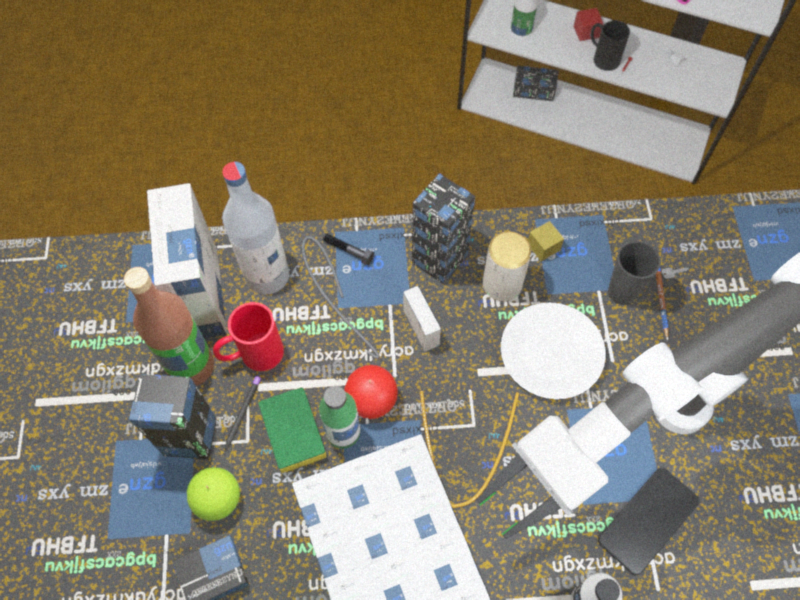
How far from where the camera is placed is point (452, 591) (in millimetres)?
1121

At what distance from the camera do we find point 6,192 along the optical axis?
2.465 metres

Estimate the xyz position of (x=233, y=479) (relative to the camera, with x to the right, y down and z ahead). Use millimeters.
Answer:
(-242, 261, 1200)

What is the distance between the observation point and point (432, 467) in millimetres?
1198

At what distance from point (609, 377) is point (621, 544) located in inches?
10.29

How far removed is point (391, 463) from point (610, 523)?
33.3cm

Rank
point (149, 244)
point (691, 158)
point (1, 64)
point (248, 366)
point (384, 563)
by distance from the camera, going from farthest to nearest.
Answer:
point (1, 64), point (691, 158), point (149, 244), point (248, 366), point (384, 563)

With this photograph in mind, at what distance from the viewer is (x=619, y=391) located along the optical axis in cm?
102.3

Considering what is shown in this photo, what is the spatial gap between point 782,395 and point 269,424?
80.4 centimetres

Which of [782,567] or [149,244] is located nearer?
[782,567]

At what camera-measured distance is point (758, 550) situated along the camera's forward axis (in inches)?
47.15

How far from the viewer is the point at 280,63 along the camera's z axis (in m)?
2.681

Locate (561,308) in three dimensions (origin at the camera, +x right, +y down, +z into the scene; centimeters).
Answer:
(26.4, 1.4, 135.1)

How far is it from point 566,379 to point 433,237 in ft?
1.015

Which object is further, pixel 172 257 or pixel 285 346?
pixel 285 346

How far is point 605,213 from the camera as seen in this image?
4.775 ft

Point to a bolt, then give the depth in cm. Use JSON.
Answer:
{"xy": [350, 249], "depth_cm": 140.4}

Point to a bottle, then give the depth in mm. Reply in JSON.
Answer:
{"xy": [339, 417], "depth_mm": 1157}

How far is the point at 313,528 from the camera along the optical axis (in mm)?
1160
